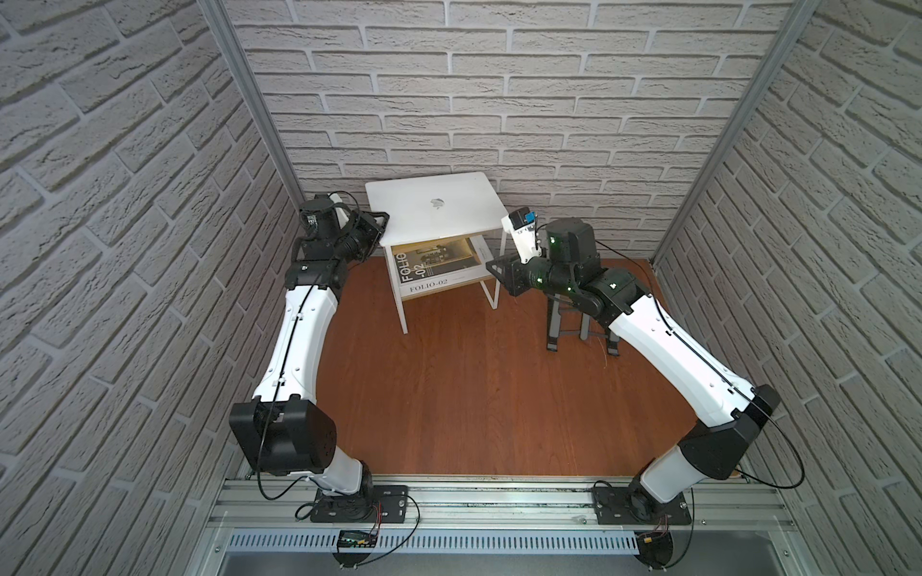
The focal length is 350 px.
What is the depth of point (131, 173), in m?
0.544
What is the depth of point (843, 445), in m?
0.635
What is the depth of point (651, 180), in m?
1.034
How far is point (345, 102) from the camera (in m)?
0.860
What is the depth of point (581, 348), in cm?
100.4
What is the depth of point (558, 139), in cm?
93.2
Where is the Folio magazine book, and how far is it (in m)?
(445, 265), 0.939 m
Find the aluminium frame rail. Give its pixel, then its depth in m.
(392, 503), 0.751 m
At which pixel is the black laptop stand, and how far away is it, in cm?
(555, 307), 102.1 cm
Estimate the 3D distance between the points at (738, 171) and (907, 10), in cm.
37.7
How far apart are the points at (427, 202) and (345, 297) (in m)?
0.487
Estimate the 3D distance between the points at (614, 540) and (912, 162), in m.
0.826
